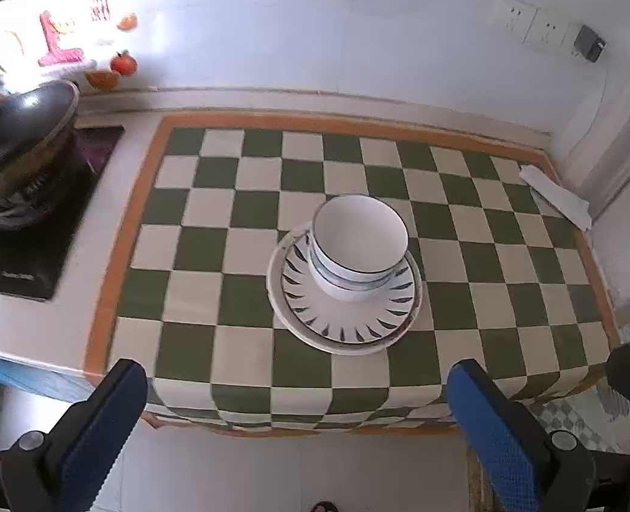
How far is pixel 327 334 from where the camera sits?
1.509 feet

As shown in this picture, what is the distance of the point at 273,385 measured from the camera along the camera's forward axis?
0.448m

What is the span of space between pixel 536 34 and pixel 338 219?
599 millimetres

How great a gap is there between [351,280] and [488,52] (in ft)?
1.895

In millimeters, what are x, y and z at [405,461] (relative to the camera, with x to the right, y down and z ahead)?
(318, 706, 1113)

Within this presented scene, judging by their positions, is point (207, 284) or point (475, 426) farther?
point (207, 284)

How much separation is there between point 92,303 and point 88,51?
0.538 meters

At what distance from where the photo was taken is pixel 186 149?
659 mm

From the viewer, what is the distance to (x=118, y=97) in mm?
693

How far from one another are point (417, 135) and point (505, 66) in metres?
0.259

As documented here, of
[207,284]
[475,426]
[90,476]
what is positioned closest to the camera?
[90,476]

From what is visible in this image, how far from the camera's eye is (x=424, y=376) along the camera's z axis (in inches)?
18.70

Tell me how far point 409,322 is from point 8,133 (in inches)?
32.14

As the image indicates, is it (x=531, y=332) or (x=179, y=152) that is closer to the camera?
(x=531, y=332)

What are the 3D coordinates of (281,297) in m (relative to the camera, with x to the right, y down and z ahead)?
(-0.043, 0.053, 0.471)

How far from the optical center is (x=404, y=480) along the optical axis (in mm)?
1076

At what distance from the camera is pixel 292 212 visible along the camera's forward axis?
23.65 inches

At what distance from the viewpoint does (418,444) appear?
1151 millimetres

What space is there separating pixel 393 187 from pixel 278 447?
0.910 m

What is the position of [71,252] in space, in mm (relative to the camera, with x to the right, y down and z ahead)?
(-396, -4, 512)

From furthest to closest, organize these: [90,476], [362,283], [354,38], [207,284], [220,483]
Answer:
[220,483], [354,38], [207,284], [362,283], [90,476]

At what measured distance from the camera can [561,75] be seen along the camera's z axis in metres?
0.626

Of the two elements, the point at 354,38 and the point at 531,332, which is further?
the point at 354,38
